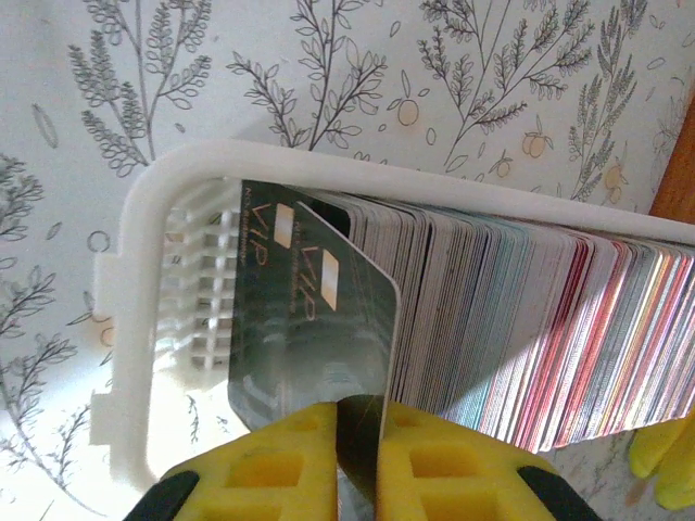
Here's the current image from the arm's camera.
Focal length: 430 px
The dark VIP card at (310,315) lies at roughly 0.103 m from the camera.
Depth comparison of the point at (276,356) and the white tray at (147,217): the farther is the point at (276,356).
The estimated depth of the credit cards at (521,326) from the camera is 0.131 m.
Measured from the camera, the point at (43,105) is 0.108 m away.
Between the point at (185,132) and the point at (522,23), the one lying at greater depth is the point at (522,23).
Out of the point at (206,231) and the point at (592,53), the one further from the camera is the point at (592,53).
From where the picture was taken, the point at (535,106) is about 0.179 m away.
